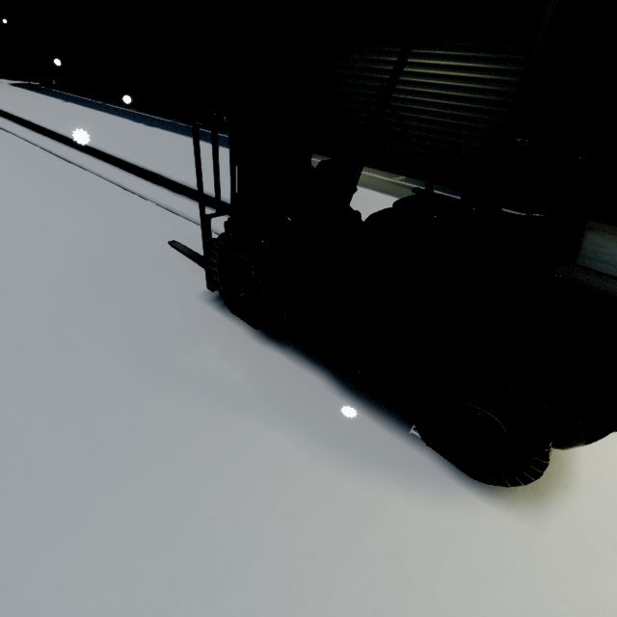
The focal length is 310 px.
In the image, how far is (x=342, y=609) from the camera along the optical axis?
1149mm

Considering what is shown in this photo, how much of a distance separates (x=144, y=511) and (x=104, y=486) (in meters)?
0.23

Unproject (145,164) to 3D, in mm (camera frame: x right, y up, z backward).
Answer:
(-2572, 2268, -4855)

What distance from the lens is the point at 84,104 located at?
1045 cm

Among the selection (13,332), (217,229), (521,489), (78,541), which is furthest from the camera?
(217,229)

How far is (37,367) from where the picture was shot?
1.87 metres

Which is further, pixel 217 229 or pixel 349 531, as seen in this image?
pixel 217 229

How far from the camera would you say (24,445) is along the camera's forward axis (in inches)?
58.5

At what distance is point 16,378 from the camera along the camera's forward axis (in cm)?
179

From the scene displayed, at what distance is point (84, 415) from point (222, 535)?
0.99 meters

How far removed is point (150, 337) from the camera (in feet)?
7.17

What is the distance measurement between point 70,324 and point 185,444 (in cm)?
136

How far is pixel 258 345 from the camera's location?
2.23m

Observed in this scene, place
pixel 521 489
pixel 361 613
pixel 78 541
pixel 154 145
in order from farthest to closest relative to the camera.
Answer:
pixel 154 145 > pixel 521 489 > pixel 78 541 > pixel 361 613

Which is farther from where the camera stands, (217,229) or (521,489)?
(217,229)

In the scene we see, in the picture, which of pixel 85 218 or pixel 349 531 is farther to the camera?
pixel 85 218

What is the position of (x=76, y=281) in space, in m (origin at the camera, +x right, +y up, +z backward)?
(-1.97, 0.22, -2.62)

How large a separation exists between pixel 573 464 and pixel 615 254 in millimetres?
1253

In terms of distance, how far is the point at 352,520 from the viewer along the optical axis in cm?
139

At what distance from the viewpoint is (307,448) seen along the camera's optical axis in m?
1.64

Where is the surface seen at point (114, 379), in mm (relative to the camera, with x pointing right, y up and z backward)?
(-1173, -428, -1862)

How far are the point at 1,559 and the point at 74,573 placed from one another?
28 centimetres

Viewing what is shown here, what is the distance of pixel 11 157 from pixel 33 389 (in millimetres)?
5978
